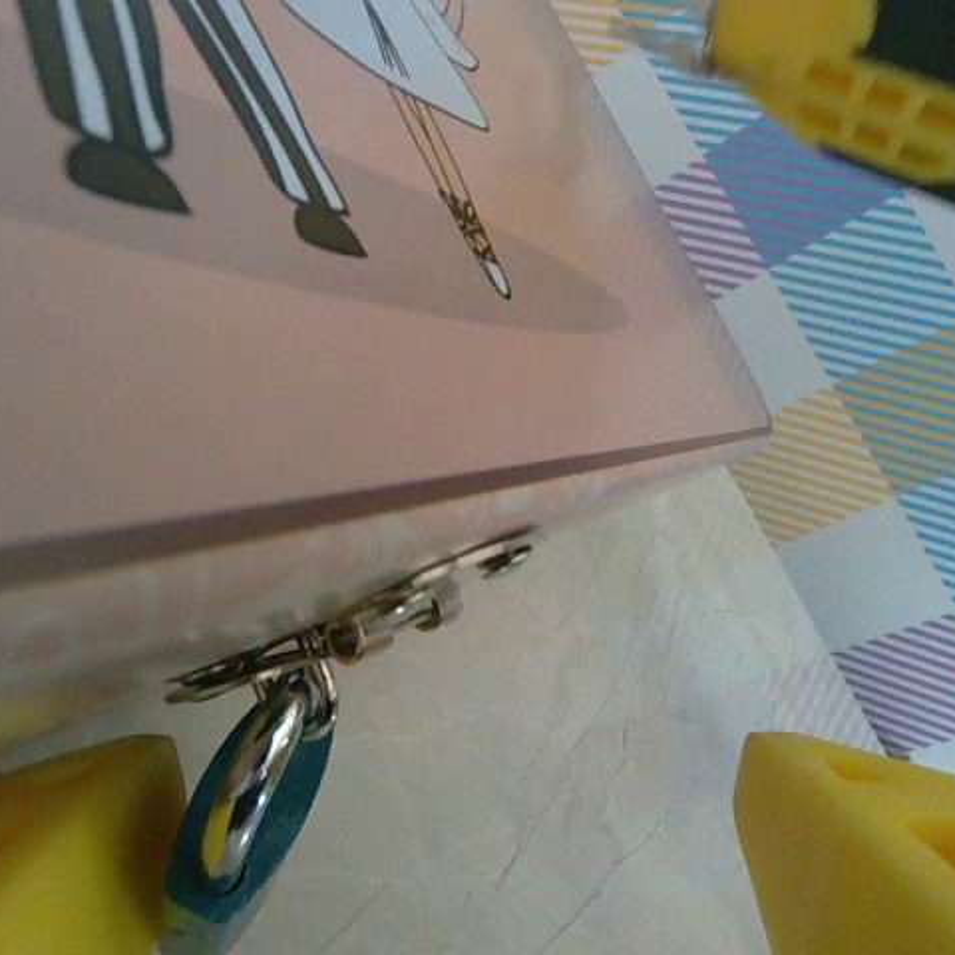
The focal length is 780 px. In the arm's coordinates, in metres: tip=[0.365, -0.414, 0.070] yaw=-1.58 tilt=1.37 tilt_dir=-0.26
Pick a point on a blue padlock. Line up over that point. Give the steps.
Blue padlock: pixel (241, 866)
Where the gripper would land: (206, 870)
Offset right in the picture: about -0.022 m (measured in the arm's xy plane; from this camera angle, the point appears right of the landing spot)
Offset up in the picture: about -0.015 m
Picture right, in the arm's axes = (cos(yaw), sin(yaw)) = (cos(-1.58), sin(-1.58)) = (-0.009, -1.000)
Picture up, in the arm's axes = (-sin(yaw), cos(yaw)) = (1.000, -0.009)
Move = offset right * picture right + offset up * picture up = -0.022 * (-0.009, -1.000) + (-0.015) * (1.000, -0.009) = (-0.015, 0.022) m
Target = tip + move = (0.365, -0.414) + (-0.015, 0.022) = (0.350, -0.392) m
Length of the move = sqrt((-0.015)^2 + 0.022^2) = 0.027 m
Lined up already (within 0.02 m)? 0.027 >= 0.02, so no
